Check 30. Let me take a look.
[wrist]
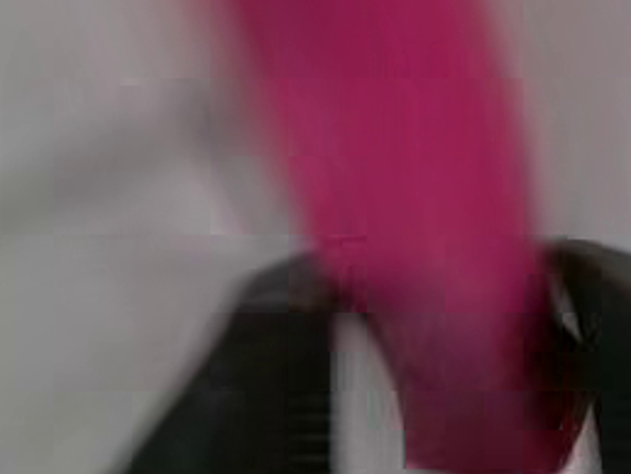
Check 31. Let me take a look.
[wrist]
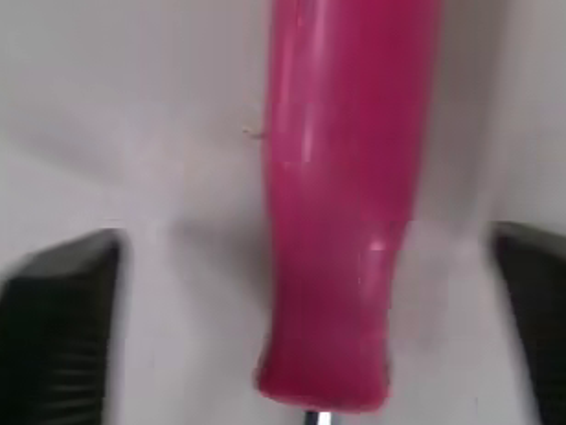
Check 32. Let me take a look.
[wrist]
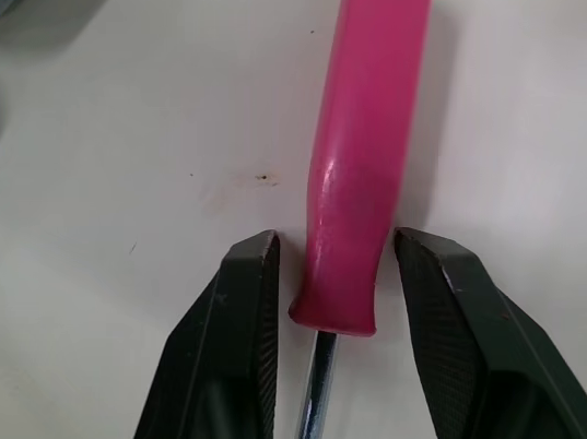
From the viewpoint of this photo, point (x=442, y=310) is 7.1 cm away.
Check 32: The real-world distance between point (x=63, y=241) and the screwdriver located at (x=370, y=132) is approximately 7.5 cm.
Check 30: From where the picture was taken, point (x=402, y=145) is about 8.0 cm away.
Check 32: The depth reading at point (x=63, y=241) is 10.1 cm.
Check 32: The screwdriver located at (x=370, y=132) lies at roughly 8.7 cm from the camera.
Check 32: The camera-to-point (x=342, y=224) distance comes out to 8.8 cm.
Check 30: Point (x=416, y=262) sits 8.4 cm from the camera.
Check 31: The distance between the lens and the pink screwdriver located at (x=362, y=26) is 9.0 cm.
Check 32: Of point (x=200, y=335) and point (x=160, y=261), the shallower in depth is point (x=200, y=335).
